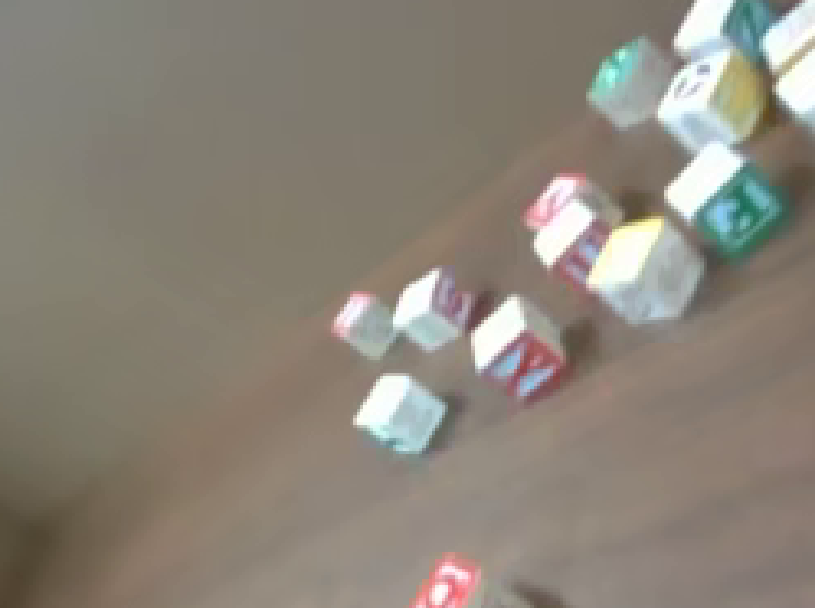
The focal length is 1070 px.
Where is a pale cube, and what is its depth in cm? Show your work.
Location: (649, 272)
Edges: (609, 238), (685, 305)
Span in pixels = √((685 - 609)² + (305 - 238)²) = 101 px
Real span ≈ 4.2 cm
Distance from the camera = focal length · real span / span in pixels = 1070 · 4.2 / 101 = 44.5 cm
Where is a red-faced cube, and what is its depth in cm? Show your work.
Location: (518, 354)
Edges: (486, 317), (553, 384)
Span in pixels = √((553 - 486)² + (384 - 317)²) = 95 px
Real span ≈ 4.4 cm
Distance from the camera = focal length · real span / span in pixels = 1070 · 4.4 / 95 = 49.6 cm
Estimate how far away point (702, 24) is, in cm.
50.0
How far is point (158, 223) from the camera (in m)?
0.784
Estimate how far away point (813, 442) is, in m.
0.344
